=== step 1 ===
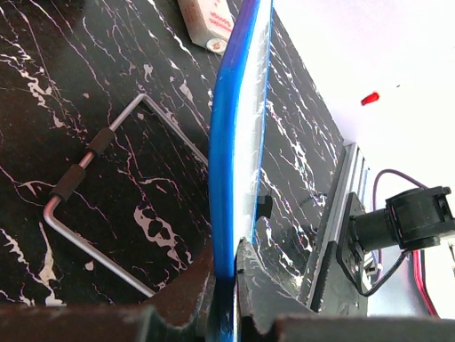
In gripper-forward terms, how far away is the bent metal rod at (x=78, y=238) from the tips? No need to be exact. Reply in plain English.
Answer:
About 4 centimeters, forward only.
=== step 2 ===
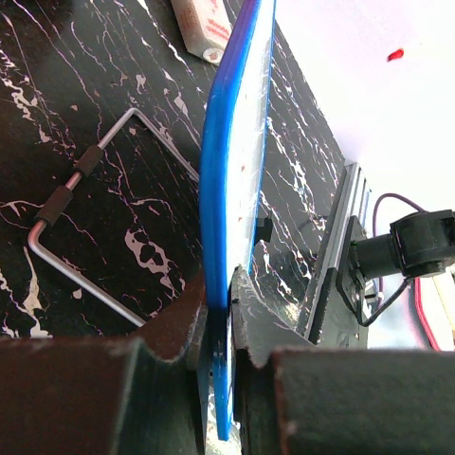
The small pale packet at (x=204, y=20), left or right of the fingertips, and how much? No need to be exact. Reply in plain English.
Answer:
From here, 2 centimeters to the left.
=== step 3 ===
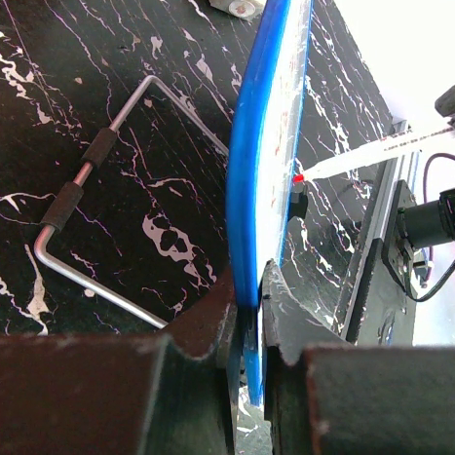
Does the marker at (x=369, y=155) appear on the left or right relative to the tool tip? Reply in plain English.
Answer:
right
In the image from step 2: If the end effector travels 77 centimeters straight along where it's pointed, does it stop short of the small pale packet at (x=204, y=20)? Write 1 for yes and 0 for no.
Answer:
0
